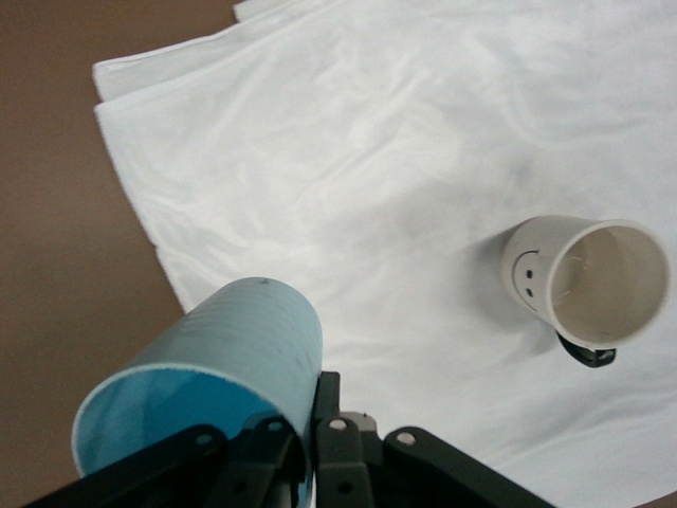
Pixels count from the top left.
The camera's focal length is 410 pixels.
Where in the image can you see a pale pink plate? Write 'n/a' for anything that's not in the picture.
n/a
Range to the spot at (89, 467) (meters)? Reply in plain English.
0.127 m or so.
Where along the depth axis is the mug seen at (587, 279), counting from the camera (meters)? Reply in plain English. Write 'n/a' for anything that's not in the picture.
0.354 m from the camera.
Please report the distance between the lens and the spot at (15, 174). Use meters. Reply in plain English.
Roughly 0.331 m from the viewpoint.
